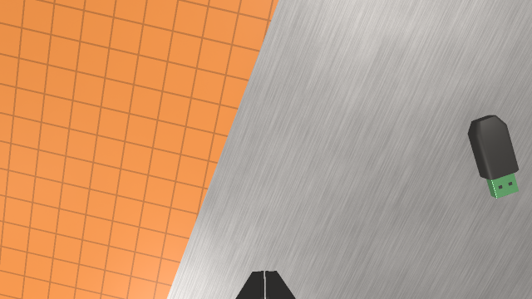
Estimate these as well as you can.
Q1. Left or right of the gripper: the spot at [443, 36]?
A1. Right.

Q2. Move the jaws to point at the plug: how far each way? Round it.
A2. Right 12 centimetres, then up 6 centimetres.

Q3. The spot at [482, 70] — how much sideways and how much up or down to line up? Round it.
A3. Right 12 centimetres, then up 11 centimetres.

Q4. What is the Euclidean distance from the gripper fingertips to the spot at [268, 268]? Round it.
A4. Approximately 3 centimetres.

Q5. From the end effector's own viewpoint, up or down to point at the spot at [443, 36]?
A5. Up.

